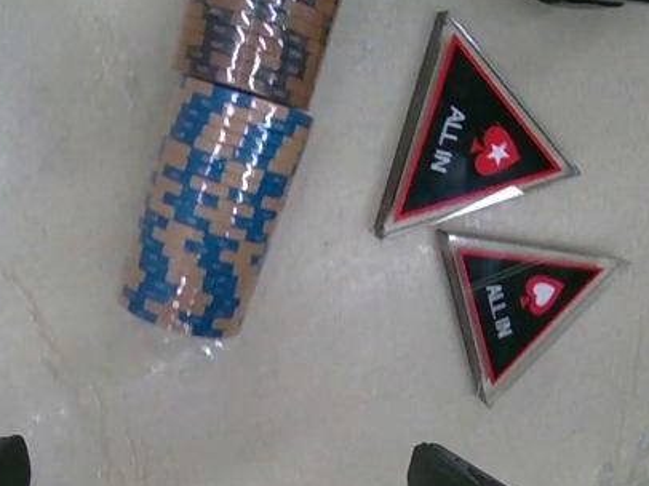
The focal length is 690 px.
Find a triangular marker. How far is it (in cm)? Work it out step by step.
Pixel: (480, 154)
Edge pixels: (386, 190), (511, 91)
Size in the image = sqrt((511 - 386)^2 + (190 - 91)^2) = 159 px
Physical size ≈ 4.9 cm
Depth = focal length * physical size / size in the image = 690 * 4.9 / 159 = 21.3 cm
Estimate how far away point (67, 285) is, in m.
0.23
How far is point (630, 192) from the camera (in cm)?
24.0
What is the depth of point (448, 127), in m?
0.22
